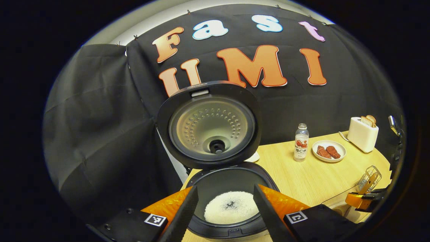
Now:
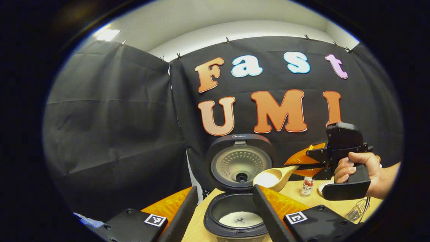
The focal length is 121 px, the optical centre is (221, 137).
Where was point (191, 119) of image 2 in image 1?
[155, 92]
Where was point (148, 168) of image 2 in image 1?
[118, 159]
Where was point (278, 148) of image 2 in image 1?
[258, 105]
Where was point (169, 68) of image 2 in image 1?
[125, 50]
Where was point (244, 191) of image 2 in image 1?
[225, 164]
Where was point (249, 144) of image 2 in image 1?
[214, 94]
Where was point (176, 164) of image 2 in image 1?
[149, 147]
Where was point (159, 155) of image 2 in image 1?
[127, 141]
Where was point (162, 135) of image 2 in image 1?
[125, 118]
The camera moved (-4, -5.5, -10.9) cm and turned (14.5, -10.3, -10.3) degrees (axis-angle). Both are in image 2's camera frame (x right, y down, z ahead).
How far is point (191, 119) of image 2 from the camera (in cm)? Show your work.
Match in image 1: (155, 92)
Lens distortion: too large to triangulate
Estimated depth ≈ 103.0 cm
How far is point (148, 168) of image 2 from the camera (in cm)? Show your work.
Match in image 1: (118, 159)
Lens distortion: too large to triangulate
Estimated depth ≈ 66.2 cm
